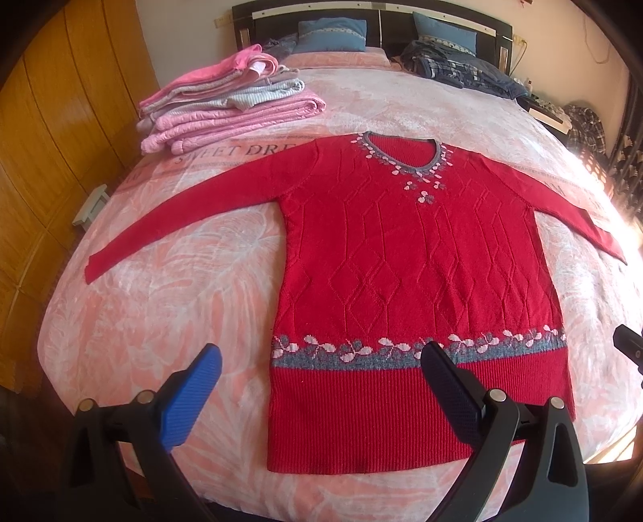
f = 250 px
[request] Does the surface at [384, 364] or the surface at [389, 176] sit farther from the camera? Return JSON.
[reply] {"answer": "surface at [389, 176]"}
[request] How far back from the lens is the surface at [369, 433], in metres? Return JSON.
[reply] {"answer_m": 0.195}
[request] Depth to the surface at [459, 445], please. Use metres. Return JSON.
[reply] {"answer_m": 0.172}
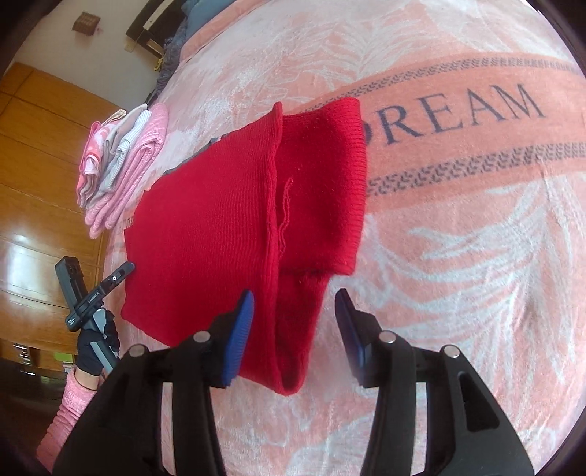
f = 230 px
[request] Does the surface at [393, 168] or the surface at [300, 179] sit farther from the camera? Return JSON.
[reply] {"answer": "surface at [300, 179]"}
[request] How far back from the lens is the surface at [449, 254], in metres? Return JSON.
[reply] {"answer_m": 0.110}
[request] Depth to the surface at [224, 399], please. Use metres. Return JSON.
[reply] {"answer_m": 0.177}
